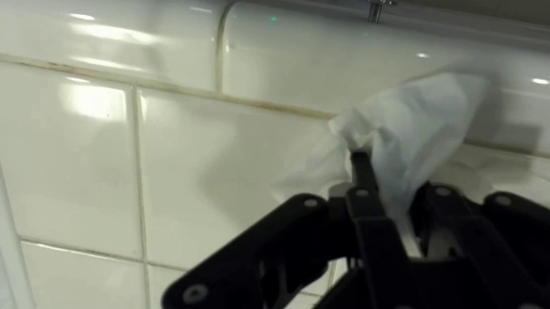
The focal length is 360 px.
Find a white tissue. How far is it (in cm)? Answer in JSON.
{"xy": [407, 125], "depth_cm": 15.4}
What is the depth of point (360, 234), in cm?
9.6
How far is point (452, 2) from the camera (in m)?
0.950
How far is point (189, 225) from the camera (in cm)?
20.5
